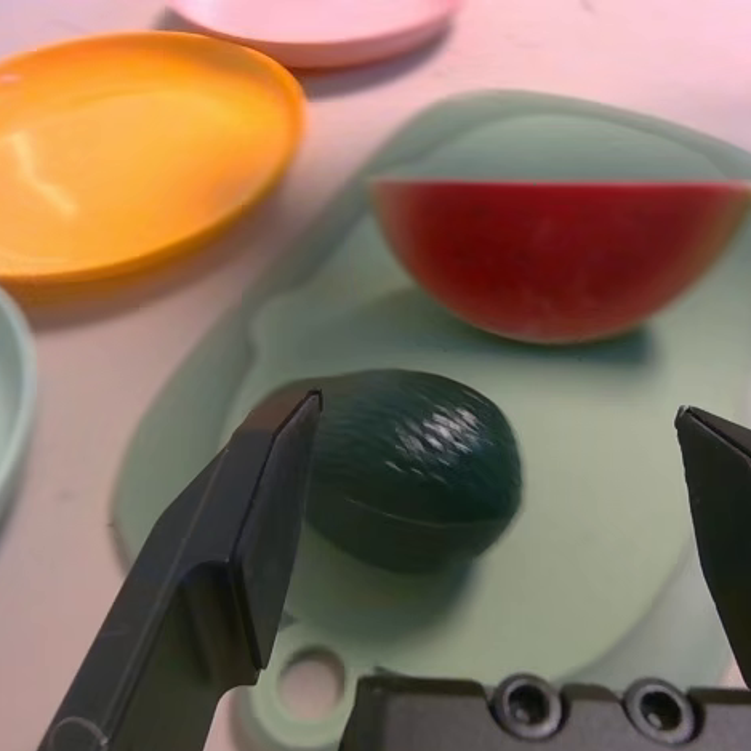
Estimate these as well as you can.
[request] If someone blew on the yellow plate at x=92, y=156 from the side facing away from the middle of the photo, which way would it drift in the image, left or right?
A) right B) left
[reply] A
[request] If this photo were flipped left-to-right, on which side would the mint green plate at x=591, y=593 appear, left or right?
A) left B) right
[reply] A
